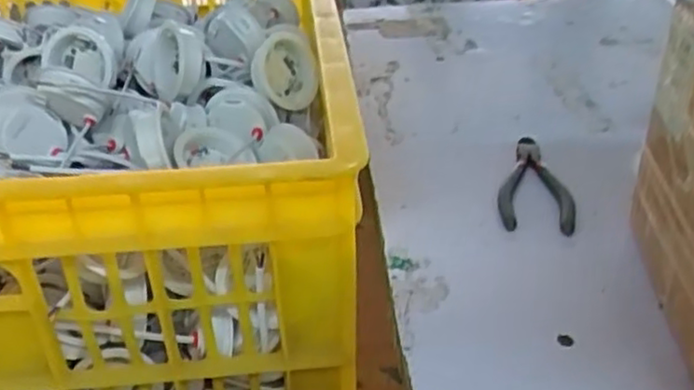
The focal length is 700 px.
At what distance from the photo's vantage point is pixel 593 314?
405 millimetres

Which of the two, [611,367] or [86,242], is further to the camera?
[86,242]

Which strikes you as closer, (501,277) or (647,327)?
(647,327)

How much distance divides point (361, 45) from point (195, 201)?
1.356 feet

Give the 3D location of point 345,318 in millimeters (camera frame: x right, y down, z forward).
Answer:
(-1, 89, 503)

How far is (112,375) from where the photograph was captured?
1.718 feet

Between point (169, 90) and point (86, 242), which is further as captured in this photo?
point (169, 90)

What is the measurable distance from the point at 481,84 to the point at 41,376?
453 millimetres

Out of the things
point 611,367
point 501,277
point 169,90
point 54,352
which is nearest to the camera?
point 611,367

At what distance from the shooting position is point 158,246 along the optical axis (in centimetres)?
45.0

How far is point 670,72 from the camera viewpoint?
37.6 centimetres

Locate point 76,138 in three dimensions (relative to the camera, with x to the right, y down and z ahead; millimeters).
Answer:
(-266, -55, 683)

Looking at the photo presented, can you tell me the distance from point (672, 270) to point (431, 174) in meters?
0.202

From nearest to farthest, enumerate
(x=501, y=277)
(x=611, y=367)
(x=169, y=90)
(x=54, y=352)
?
(x=611, y=367), (x=501, y=277), (x=54, y=352), (x=169, y=90)

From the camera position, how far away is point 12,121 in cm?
64.4

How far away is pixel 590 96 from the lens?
641 mm

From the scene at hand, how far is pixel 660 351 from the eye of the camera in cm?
37.6

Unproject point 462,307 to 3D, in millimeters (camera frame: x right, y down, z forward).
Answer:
(68, 66, 412)

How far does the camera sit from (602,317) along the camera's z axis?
404mm

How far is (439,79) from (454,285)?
1.025 ft

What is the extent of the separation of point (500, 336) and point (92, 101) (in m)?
0.438

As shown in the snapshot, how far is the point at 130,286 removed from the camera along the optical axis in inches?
20.56

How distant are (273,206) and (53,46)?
15.70 inches
